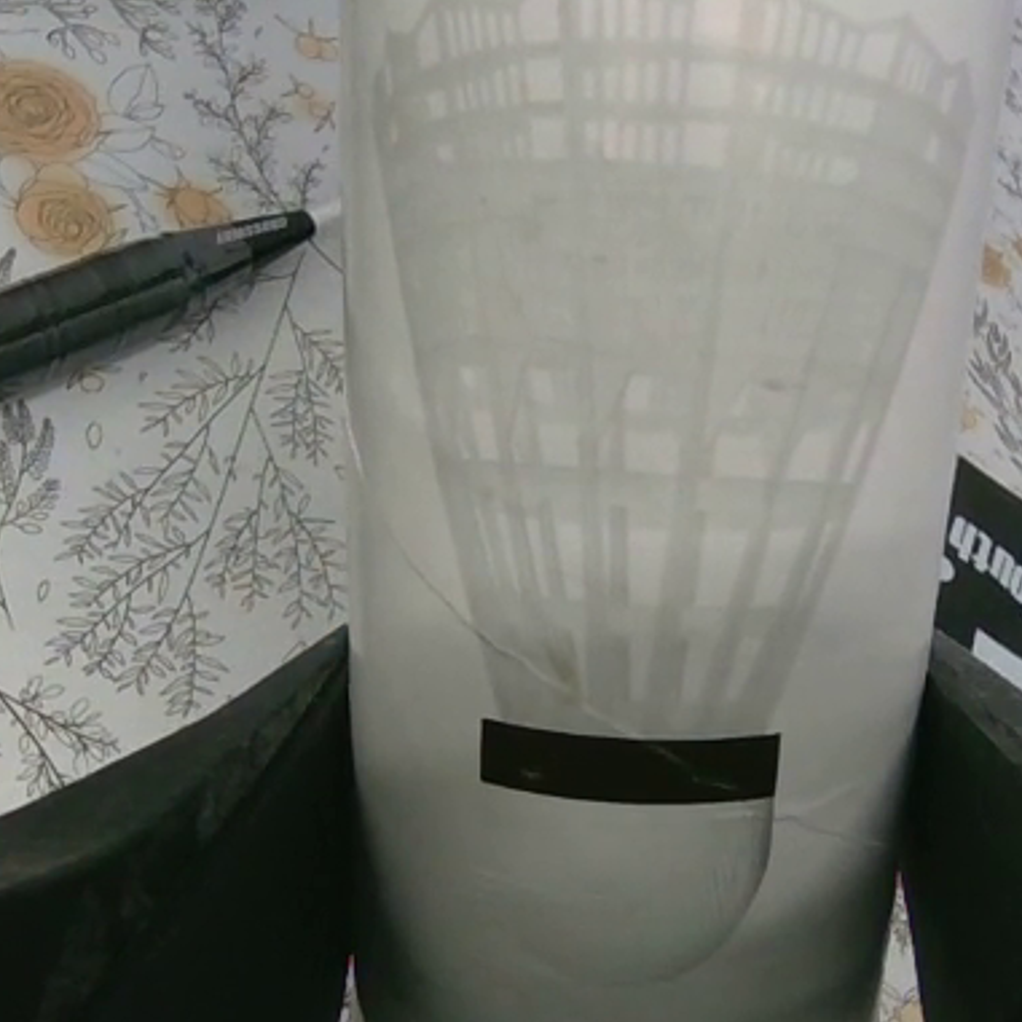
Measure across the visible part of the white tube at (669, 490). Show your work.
True size ≈ 5.1 cm
Endpoints: (355, 490), (945, 490)
Size in pixels = 945 - 355 = 590 px
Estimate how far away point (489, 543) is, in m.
0.092
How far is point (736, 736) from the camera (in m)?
0.096
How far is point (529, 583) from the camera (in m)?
0.092
